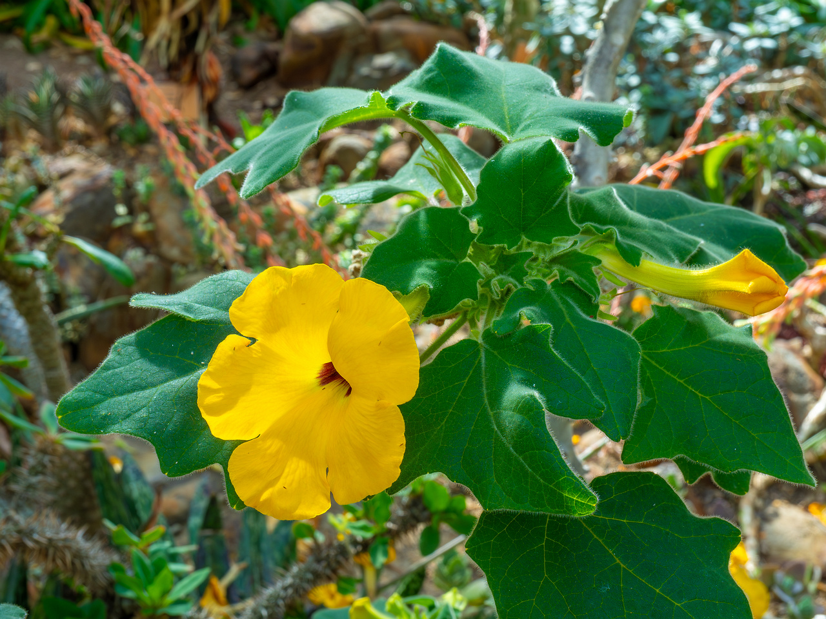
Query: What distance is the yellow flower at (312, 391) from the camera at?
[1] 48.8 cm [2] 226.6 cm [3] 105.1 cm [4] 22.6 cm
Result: [4] 22.6 cm
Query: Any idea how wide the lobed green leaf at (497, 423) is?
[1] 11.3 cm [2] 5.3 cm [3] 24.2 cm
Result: [2] 5.3 cm
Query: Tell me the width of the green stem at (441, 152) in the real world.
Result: 0.3 cm
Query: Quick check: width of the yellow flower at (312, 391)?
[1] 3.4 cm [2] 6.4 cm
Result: [2] 6.4 cm
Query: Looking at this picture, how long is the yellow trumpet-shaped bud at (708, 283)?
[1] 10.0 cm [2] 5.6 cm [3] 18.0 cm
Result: [2] 5.6 cm
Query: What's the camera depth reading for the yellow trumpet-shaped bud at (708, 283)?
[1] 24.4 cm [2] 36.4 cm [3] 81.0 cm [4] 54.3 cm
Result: [1] 24.4 cm
